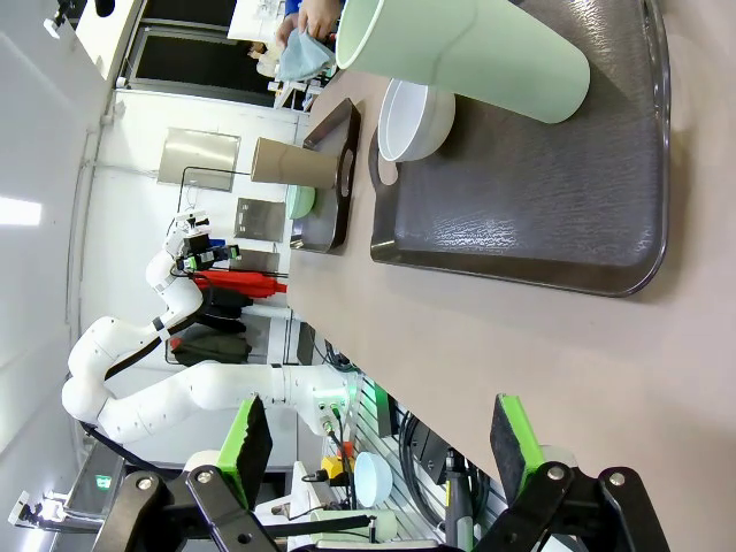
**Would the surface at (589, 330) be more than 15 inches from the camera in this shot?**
no

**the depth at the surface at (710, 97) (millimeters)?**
roughly 157 millimeters

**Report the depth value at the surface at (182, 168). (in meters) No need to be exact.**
roughly 3.89 meters

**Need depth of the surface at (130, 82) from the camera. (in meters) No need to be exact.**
roughly 3.62 meters

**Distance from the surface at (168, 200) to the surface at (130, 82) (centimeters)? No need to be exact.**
roughly 147 centimeters

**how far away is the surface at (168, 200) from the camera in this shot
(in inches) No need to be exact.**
roughly 152 inches

